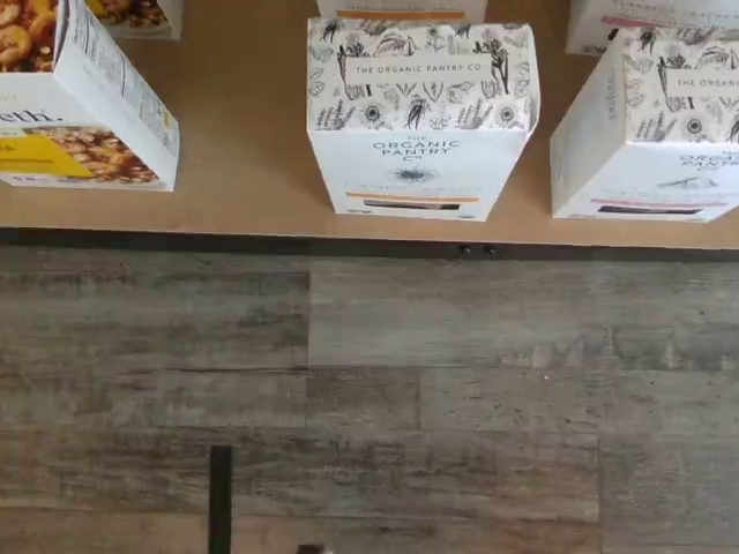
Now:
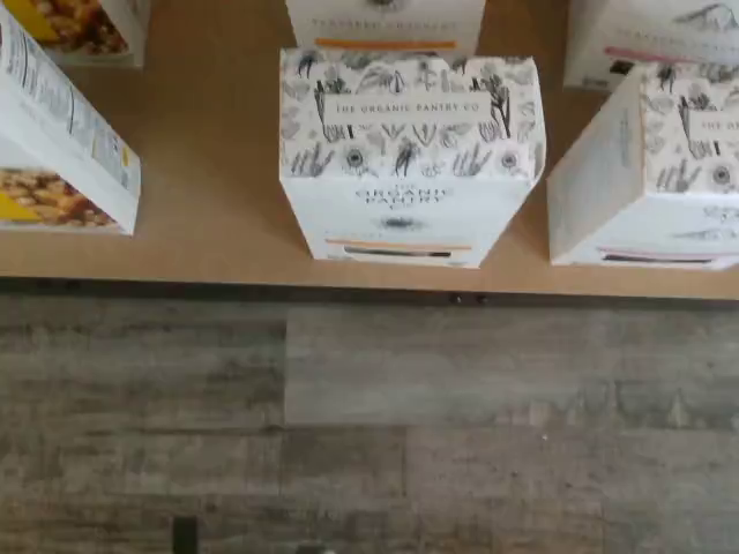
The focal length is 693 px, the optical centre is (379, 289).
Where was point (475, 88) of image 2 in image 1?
[477, 50]
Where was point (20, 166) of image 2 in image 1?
[80, 124]
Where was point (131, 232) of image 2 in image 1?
[171, 189]
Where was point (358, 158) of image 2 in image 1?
[375, 113]
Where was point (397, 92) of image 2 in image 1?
[410, 55]
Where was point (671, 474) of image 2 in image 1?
[662, 411]
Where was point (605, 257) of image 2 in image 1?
[601, 209]
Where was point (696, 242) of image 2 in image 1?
[680, 192]
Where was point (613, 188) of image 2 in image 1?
[602, 141]
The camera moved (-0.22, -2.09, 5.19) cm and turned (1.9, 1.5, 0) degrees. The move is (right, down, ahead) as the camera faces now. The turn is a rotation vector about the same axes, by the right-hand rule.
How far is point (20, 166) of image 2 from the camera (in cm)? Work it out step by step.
Match in image 1: (80, 124)
Lens distortion: small
Corrected for the turn = (80, 124) rotated by (-1.9, -1.5, 0) degrees = (61, 146)
Parallax in x = 61 - 20 = 41 px
Pixels from centre = 61 - 379 = -318 px
Depth = (focal length * move right - pixels from centre * move ahead) / parallax = (693 * (-0.22) - (-318) * 5.19) / 41 = (-152.46 - (-1650.42)) / 41 = 1497.96 / 41 = 36.5 cm
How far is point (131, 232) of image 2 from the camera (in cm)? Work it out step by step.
Match in image 1: (171, 189)
Lens distortion: small
Corrected for the turn = (171, 189) rotated by (-1.9, -1.5, 0) degrees = (152, 212)
Parallax in x = 152 - 131 = 21 px
Pixels from centre = 152 - 379 = -227 px
Depth = (focal length * move right - pixels from centre * move ahead) / parallax = (693 * (-0.22) - (-227) * 5.19) / 21 = (-152.46 - (-1178.13)) / 21 = 1025.67 / 21 = 48.8 cm
